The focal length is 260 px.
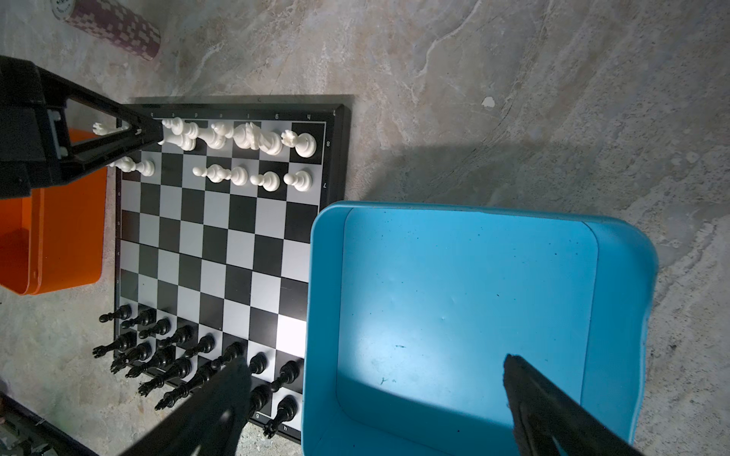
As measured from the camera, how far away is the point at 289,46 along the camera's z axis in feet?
0.769

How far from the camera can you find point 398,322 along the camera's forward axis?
0.697 ft

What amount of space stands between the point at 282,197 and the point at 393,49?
0.146 m

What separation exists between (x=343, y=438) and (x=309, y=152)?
0.222 m

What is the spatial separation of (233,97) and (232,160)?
6.6 cm

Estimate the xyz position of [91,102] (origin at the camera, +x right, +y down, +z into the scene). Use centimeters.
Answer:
(-19.2, -7.7, 17.2)

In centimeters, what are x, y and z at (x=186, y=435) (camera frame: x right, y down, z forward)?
(-4.7, 4.9, 6.4)

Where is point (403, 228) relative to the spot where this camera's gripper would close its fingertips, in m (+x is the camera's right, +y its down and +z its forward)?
(0.024, -0.047, 0.113)

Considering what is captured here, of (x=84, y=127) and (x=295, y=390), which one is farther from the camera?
(x=84, y=127)

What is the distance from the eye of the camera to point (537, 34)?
0.176 meters

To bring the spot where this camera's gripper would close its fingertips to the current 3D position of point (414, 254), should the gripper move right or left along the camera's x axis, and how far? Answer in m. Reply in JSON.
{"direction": "right", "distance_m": 0.032}

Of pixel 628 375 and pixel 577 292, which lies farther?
pixel 577 292

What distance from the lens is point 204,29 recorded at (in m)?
0.263

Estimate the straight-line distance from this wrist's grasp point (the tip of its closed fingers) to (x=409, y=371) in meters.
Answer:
0.136

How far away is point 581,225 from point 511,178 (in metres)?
0.053

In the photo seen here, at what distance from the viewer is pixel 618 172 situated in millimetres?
166

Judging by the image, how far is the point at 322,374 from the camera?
20.1 cm

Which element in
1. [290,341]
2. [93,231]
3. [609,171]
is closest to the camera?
[609,171]

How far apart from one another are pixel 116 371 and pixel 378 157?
1.103ft

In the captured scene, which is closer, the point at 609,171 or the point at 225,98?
the point at 609,171

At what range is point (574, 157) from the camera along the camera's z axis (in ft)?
0.567

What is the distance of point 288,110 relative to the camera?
219 mm

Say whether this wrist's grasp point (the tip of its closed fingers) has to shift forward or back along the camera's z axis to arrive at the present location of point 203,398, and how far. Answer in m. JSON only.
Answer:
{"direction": "back", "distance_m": 0.024}

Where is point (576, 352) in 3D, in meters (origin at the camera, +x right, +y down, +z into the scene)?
(0.137, 0.082, 0.175)

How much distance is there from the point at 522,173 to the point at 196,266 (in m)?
0.306

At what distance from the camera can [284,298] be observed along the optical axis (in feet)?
0.753

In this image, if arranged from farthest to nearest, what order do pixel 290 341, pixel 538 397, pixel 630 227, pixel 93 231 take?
pixel 93 231 > pixel 290 341 > pixel 630 227 > pixel 538 397
